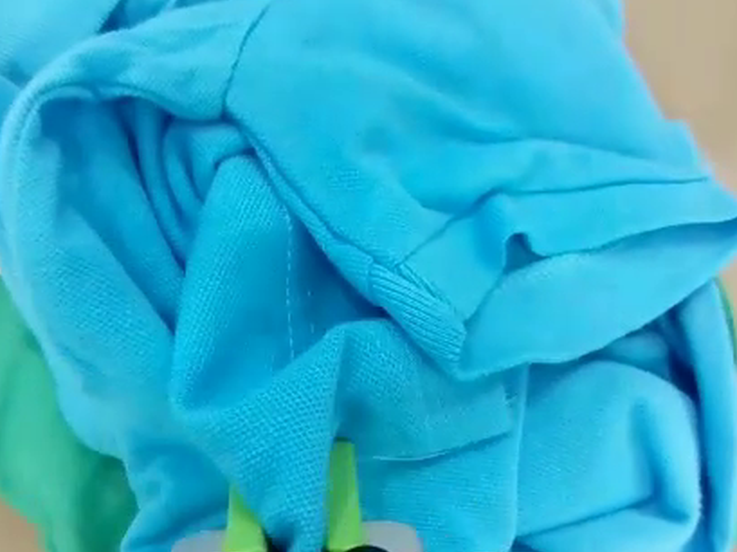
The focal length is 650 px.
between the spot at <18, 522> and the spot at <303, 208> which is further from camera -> the spot at <18, 522>
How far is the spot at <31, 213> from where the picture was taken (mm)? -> 123 millimeters
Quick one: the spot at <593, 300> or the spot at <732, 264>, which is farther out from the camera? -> the spot at <732, 264>
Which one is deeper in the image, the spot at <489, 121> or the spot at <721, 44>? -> the spot at <721, 44>
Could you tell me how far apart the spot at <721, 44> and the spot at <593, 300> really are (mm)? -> 180 millimeters
